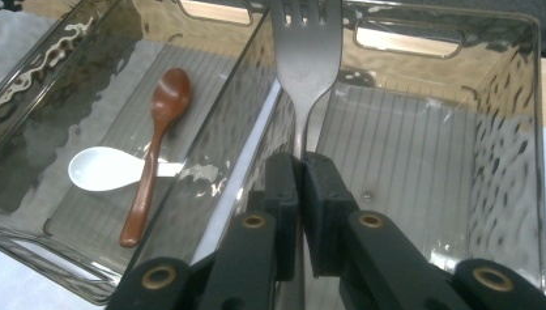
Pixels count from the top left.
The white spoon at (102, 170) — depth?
roughly 25.6cm
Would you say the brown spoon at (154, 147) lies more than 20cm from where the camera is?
yes
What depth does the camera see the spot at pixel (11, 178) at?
roughly 23.2cm
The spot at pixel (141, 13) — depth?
roughly 29.8cm
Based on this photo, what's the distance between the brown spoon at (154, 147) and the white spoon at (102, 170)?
roughly 5.3cm
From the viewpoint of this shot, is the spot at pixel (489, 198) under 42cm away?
yes
